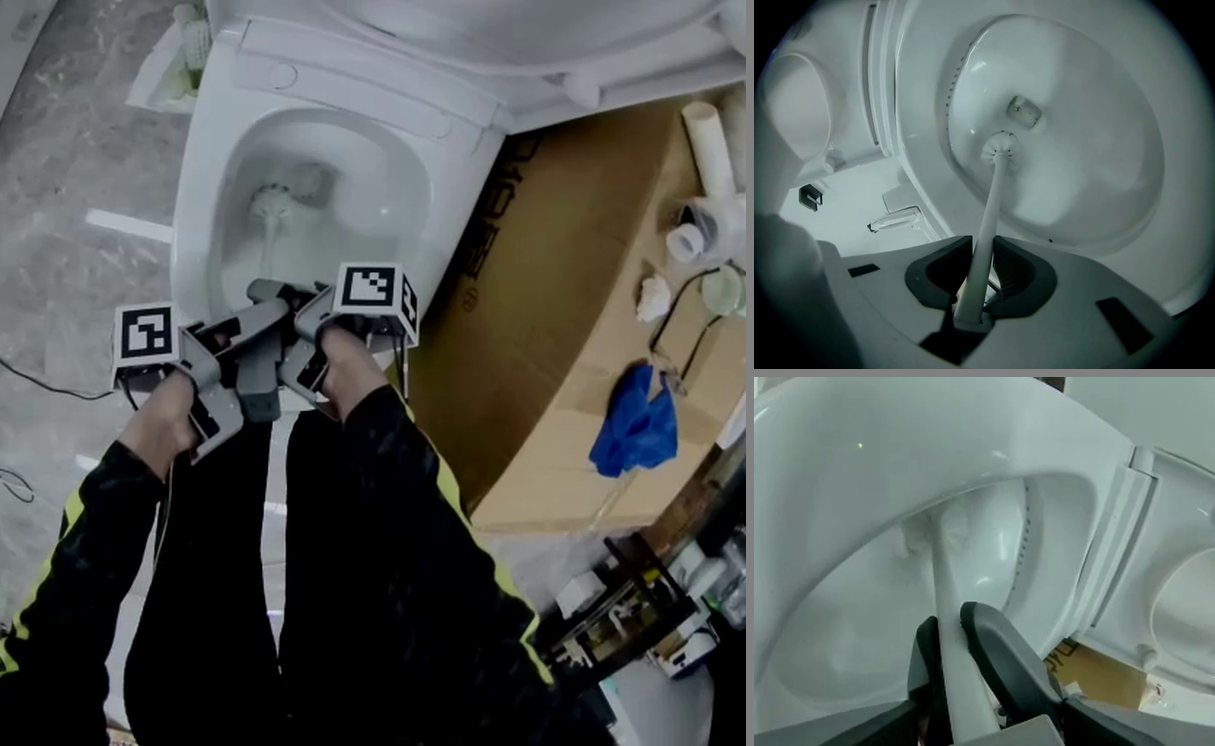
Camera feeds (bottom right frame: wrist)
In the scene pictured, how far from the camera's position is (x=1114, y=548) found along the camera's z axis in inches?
11.20

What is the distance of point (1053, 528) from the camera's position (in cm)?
29.6

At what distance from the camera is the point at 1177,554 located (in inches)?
9.19

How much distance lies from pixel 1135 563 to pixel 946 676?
350mm

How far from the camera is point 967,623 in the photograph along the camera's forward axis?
10.7 centimetres

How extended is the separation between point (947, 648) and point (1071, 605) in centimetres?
28.3

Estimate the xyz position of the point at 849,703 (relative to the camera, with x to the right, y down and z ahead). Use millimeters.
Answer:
(-183, 177, 191)

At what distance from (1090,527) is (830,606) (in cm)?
35.8

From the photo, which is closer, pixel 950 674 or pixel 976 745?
pixel 976 745

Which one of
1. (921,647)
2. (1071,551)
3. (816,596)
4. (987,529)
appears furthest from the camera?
(987,529)

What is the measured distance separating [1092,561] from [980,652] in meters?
0.251

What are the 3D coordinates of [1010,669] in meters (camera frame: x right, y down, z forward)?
(0.013, 0.053, 0.087)

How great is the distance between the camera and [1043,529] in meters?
0.313

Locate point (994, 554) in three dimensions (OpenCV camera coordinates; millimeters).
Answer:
(20, -13, 390)

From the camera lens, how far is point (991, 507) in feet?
1.095

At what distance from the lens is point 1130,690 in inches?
12.46

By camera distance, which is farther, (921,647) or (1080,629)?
(1080,629)

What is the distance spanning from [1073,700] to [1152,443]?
1.087 feet

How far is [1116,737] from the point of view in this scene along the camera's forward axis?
50 mm

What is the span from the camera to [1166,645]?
0.291 metres

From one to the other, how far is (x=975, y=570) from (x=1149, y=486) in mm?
339

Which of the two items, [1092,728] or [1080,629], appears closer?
[1092,728]

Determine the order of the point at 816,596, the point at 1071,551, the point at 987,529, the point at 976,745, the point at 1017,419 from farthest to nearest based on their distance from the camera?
the point at 987,529 > the point at 1071,551 > the point at 816,596 > the point at 1017,419 > the point at 976,745
